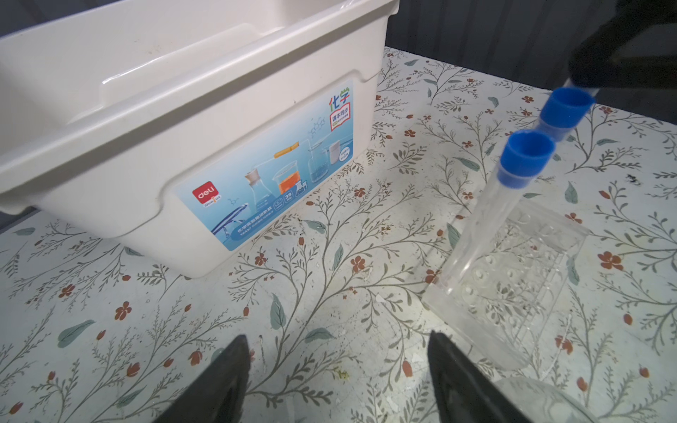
How far should the hand move laterally to line up with the blue cap at x=569, y=102, in cm?
Answer:
Best guess: 10.4 centimetres to the right.
How far does the white plastic storage bin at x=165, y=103 sit from the gripper fingertips, in cm?
Answer:
That's about 14.2 centimetres.
What is the remaining forward travel for the fingers to reach the blue cap at x=569, y=102, in cm?
Answer:
5.2 centimetres from the fingertips.
